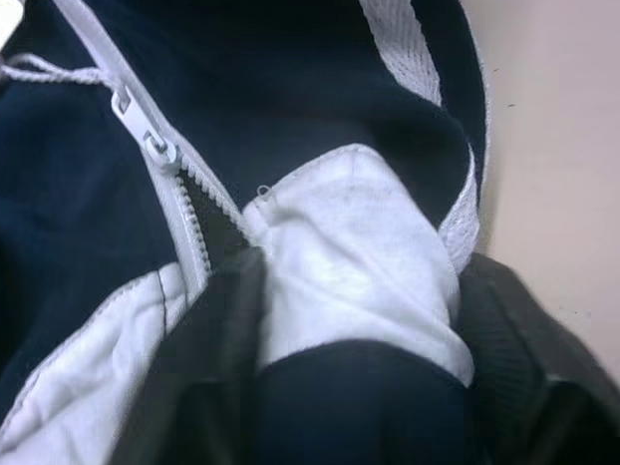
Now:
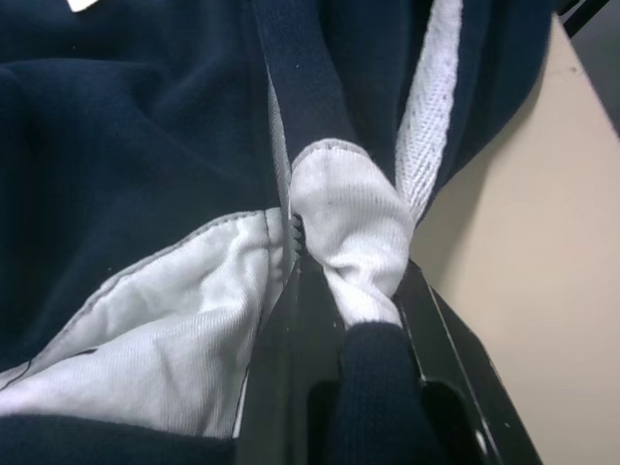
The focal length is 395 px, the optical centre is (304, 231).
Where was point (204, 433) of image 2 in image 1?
out of view
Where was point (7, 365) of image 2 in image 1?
out of view
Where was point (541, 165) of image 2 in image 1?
out of view
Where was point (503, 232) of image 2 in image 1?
out of view
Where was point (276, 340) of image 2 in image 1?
on the gripper
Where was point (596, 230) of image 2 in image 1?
out of view
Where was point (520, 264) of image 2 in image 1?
out of view
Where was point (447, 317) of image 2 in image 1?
on the gripper
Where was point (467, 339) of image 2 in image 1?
on the gripper
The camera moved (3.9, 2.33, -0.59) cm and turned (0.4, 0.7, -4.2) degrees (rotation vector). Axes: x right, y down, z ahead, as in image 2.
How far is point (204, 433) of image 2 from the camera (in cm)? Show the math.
Match in image 1: out of view, so can't triangulate
Depth ≈ 7.0 cm
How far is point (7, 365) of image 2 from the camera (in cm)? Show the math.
Match in image 1: out of view, so can't triangulate
Depth ≈ 8.4 cm
